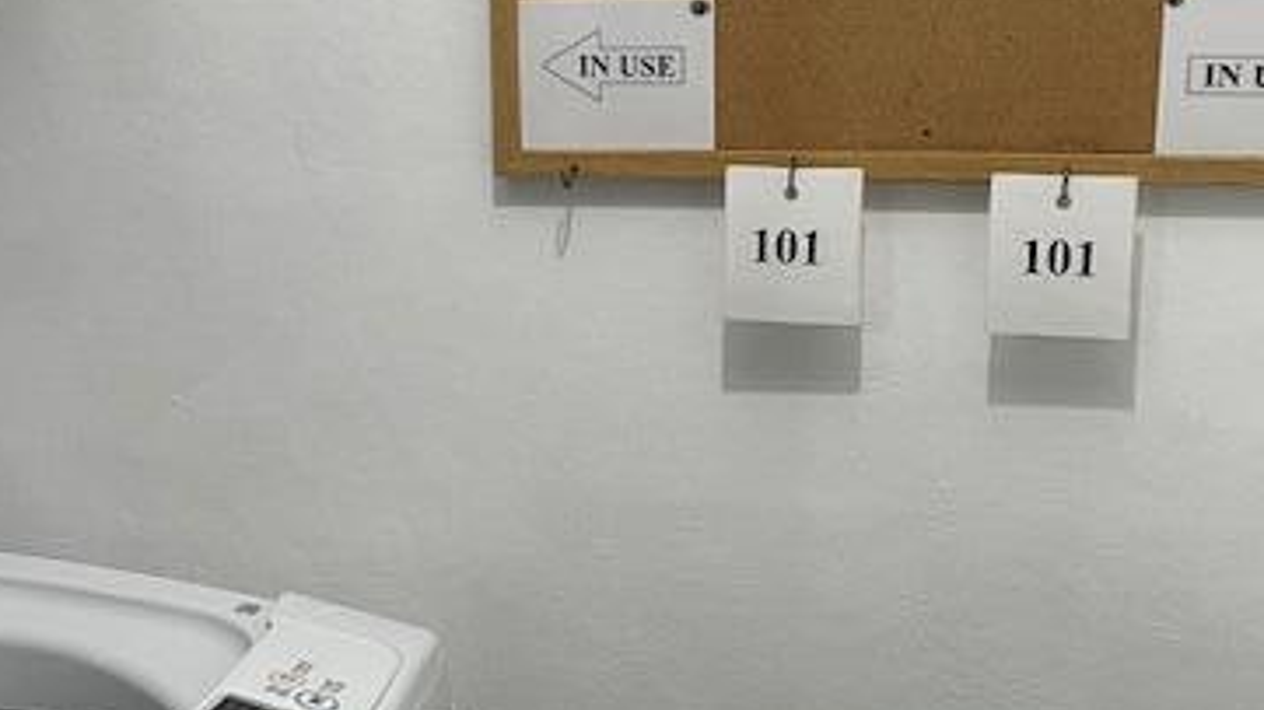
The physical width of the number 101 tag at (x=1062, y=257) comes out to 0.10 m.
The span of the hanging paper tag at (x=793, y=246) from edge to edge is 0.10 m.
